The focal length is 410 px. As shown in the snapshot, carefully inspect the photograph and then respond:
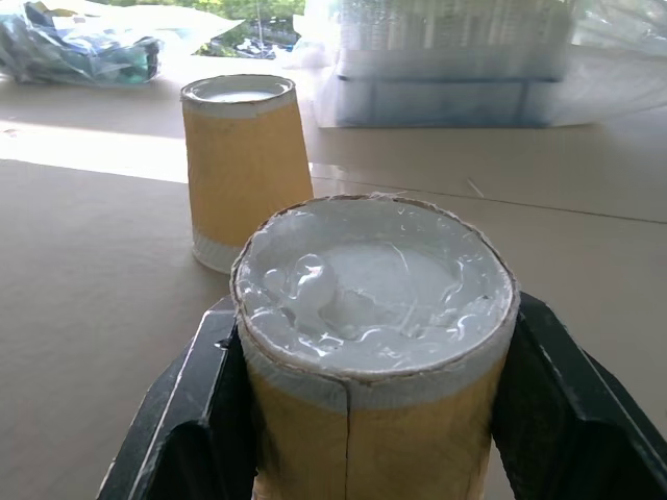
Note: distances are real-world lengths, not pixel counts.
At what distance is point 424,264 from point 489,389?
25 millimetres

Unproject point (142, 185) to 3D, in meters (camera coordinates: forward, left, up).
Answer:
(0.295, 0.134, 0.046)

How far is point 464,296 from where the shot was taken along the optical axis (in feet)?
0.236

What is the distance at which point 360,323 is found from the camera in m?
0.068

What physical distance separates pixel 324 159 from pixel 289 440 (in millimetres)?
295

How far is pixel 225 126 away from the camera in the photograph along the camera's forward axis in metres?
0.187

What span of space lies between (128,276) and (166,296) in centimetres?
2.9

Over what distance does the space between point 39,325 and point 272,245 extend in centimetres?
15.9

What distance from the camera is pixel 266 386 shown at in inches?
2.55

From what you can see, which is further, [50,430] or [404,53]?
[404,53]

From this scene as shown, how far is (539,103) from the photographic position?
380 millimetres

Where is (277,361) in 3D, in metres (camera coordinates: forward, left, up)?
(0.061, 0.008, -0.017)

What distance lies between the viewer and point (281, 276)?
3.01 inches

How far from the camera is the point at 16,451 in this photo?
13.4 centimetres

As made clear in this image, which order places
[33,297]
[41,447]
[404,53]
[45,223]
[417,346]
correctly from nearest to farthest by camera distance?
[417,346] → [41,447] → [33,297] → [45,223] → [404,53]

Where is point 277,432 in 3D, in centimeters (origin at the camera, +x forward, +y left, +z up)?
(6.7, 0.8, -3.0)

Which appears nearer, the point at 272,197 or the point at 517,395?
the point at 517,395

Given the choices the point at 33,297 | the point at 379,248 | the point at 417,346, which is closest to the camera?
the point at 417,346

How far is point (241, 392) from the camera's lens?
0.224 ft

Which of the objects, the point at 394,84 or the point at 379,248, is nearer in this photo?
the point at 379,248

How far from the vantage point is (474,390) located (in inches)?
2.53

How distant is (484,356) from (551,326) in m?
0.016

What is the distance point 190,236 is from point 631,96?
1.308ft
